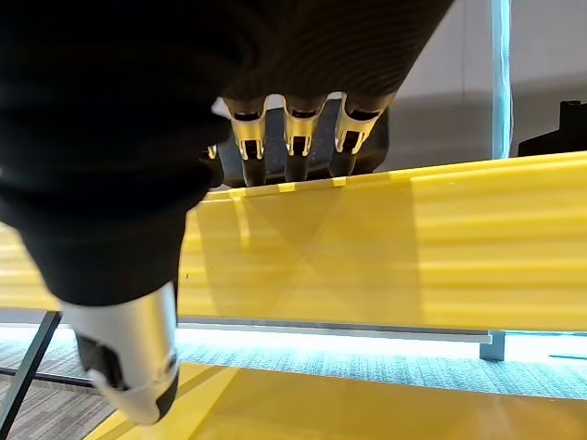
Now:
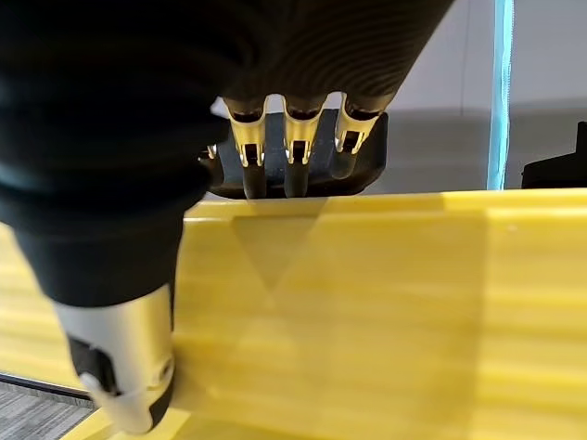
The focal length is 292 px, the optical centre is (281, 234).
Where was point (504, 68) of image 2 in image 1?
[503, 50]
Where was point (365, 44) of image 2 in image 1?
on the gripper
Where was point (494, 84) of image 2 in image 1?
[494, 66]
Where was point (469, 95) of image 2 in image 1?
[470, 78]
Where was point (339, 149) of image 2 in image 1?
on the gripper
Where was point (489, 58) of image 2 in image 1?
[488, 42]
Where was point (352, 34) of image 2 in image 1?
on the gripper
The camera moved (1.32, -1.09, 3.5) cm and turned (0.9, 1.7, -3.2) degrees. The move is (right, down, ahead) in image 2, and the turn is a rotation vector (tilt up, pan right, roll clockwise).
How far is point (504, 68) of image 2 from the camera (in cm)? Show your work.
Match in image 1: (503, 50)
Lens distortion: small
With the camera's turn undone = (503, 50) rotated by (-0.9, -1.7, 3.2) degrees = (497, 72)
Shift in x = 497 - 504 = -7 px, too small to triangulate
Estimated depth ~ 63.0 cm
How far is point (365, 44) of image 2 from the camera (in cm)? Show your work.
Match in image 1: it moves with the camera, so can't triangulate
Estimated depth ~ 6.3 cm
